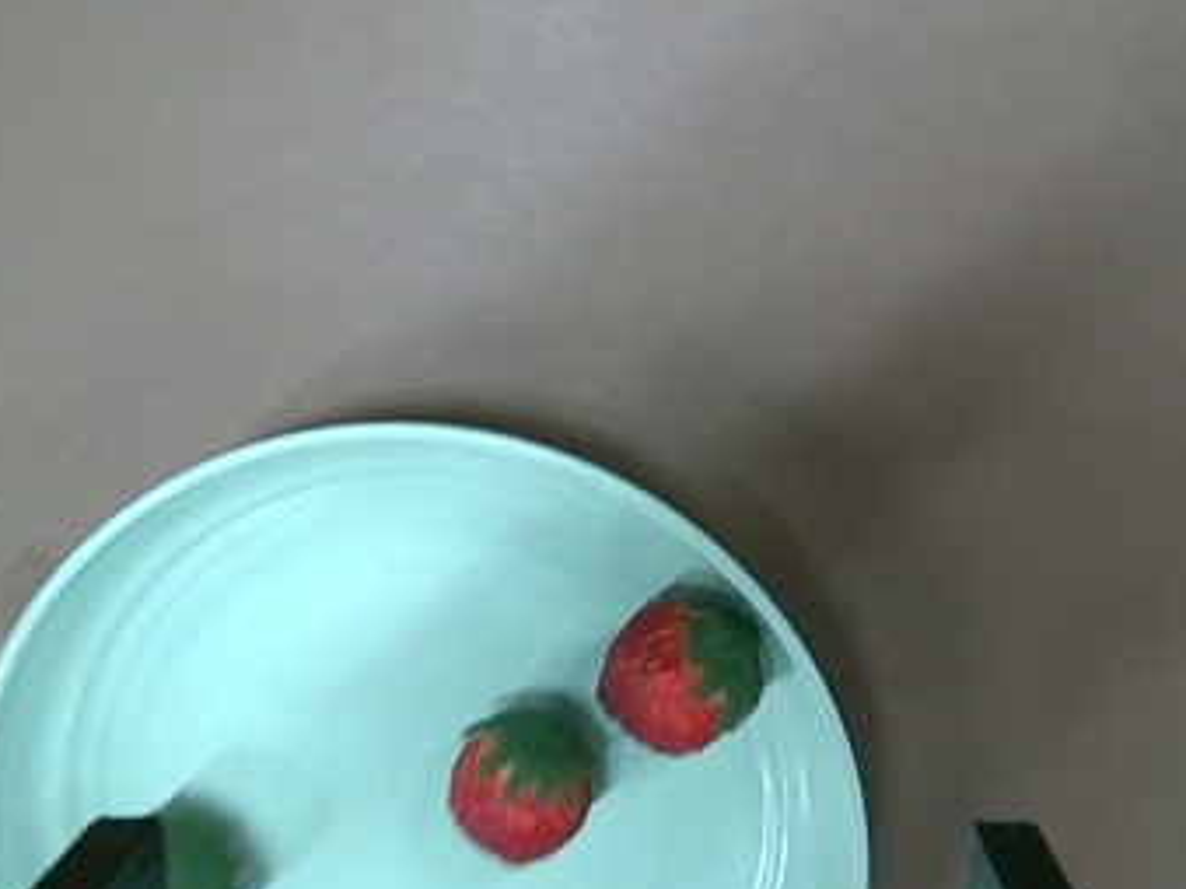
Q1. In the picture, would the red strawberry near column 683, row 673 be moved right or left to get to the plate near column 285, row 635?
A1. Left.

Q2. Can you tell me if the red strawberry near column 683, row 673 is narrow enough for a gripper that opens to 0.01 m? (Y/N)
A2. N.

